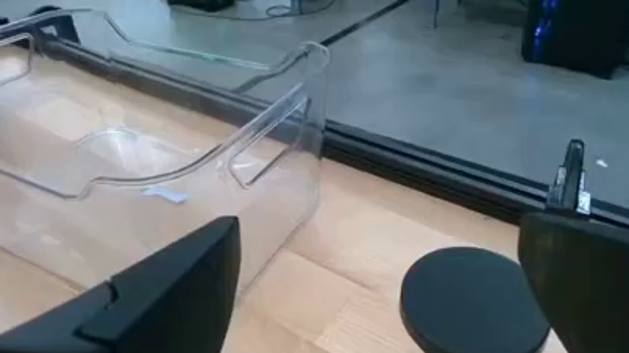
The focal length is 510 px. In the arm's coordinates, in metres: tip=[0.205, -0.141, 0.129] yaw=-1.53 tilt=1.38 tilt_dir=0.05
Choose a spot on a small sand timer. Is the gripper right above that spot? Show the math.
Small sand timer: at (473, 341)
Going straight down, the gripper lands: below the image
Error right in the image ≈ 0.027 m
Error up in the image ≈ 0.012 m
Image right, in the arm's axes = (cos(yaw), sin(yaw)) = (cos(-1.53), sin(-1.53)) = (0.041, -0.999)
Image up, in the arm's axes = (-sin(yaw), cos(yaw)) = (0.999, 0.041)
Move = error right × image right + error up × image up = 0.027 × (0.041, -0.999) + 0.012 × (0.999, 0.041) = (0.013, -0.026) m
New position = tip + move = (0.205, -0.141) + (0.013, -0.026) = (0.218, -0.167) m
Distance to move = √(0.013² + (-0.026)²) = 0.029 m
Lined up (within 0.02 m)? 0.029 ≥ 0.02, so no
